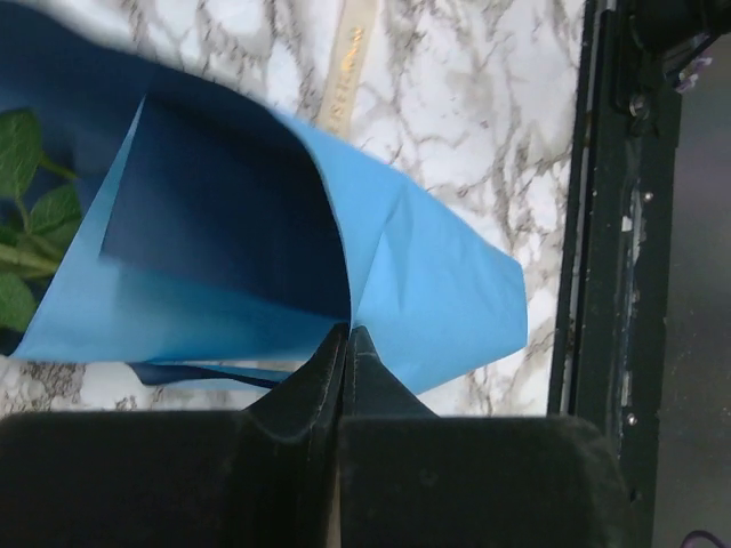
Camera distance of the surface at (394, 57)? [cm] The surface at (394, 57) is at a depth of 36.8 cm.
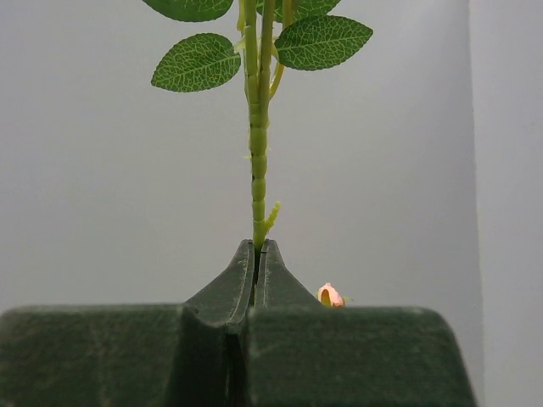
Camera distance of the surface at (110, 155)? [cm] The surface at (110, 155) is at a depth of 53.1 cm.
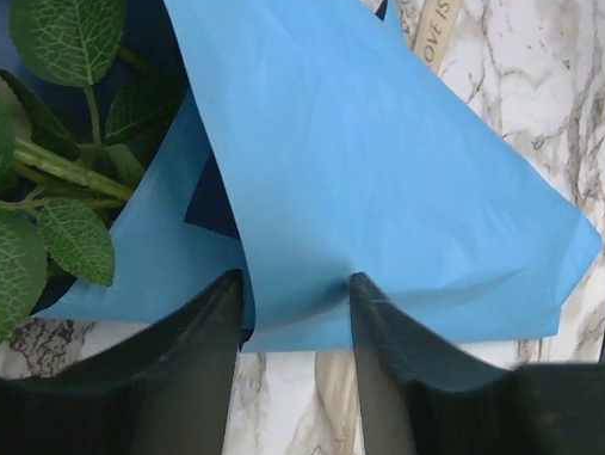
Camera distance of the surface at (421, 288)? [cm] The surface at (421, 288) is at a depth of 18.4 cm.
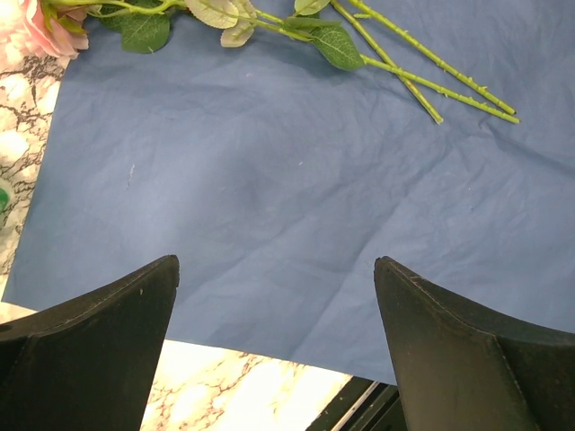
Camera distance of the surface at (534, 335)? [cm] The surface at (534, 335) is at a depth of 6.7 cm.
